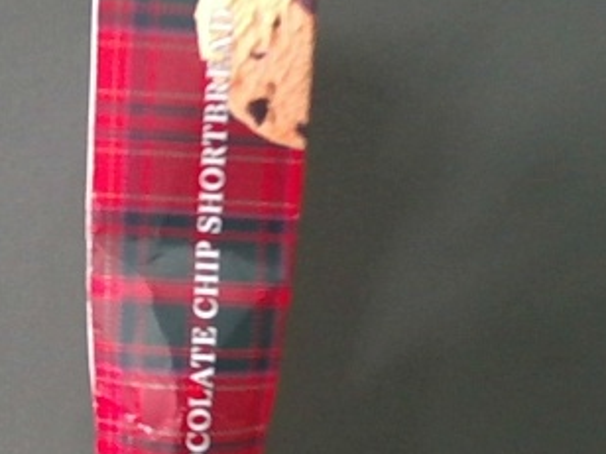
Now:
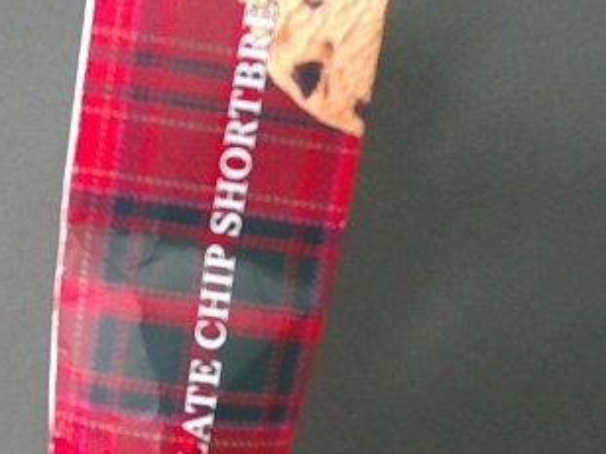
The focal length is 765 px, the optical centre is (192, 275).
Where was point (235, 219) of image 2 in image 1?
[215, 220]
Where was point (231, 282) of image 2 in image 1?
[217, 267]
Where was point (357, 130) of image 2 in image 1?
[300, 145]
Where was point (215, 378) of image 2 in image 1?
[212, 340]
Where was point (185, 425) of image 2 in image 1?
[193, 377]
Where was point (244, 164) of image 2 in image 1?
[218, 178]
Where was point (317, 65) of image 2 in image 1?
[265, 101]
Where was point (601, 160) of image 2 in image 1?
[530, 140]
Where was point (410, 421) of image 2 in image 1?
[390, 376]
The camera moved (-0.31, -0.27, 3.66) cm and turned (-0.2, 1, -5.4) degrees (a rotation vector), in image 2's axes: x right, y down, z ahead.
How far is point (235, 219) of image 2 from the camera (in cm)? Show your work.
In image 1: (215, 220)
Lens distortion: small
With the camera's turn undone = (215, 220) rotated by (0.2, -1, 5.4) degrees = (207, 219)
Disparity in x = 207 − 235 = -28 px
Pixels from centre = 207 − 192 = 15 px
Depth = (focal length × move right − pixels from centre × move ahead) / disparity = (765 × (-0.31) − 15 × 3.66) / (-28) = (-237.15 − 54.9) / (-28) = -292.05 / (-28) = 10.4 cm
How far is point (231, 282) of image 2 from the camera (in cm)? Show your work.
In image 1: (217, 267)
Lens distortion: small
With the camera's turn undone = (217, 267) rotated by (0.2, -1, 5.4) degrees = (204, 266)
Disparity in x = 204 − 231 = -27 px
Pixels from centre = 204 − 192 = 12 px
Depth = (focal length × move right − pixels from centre × move ahead) / disparity = (765 × (-0.31) − 12 × 3.66) / (-27) = (-237.15 − 43.92) / (-27) = -281.07 / (-27) = 10.4 cm
